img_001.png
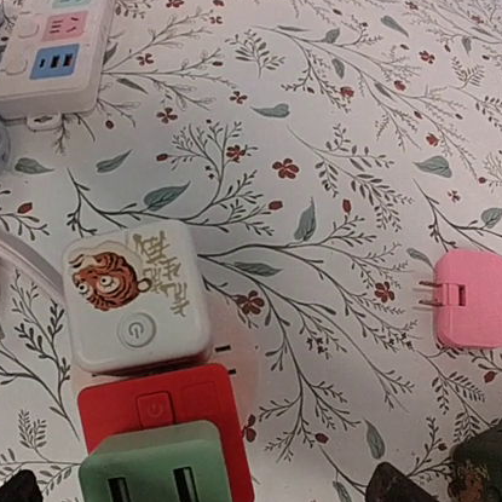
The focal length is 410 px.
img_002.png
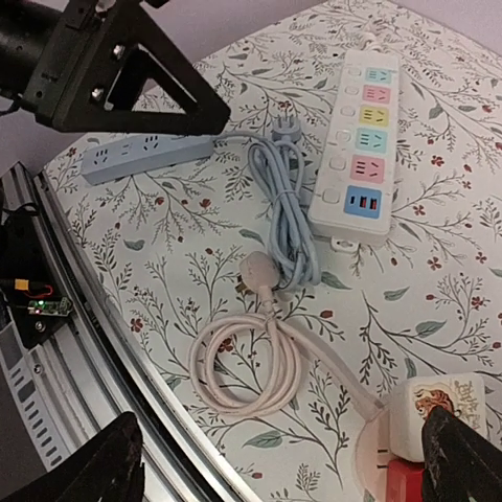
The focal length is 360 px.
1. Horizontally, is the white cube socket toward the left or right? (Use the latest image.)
Right.
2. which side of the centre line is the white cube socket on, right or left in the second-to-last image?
Left.
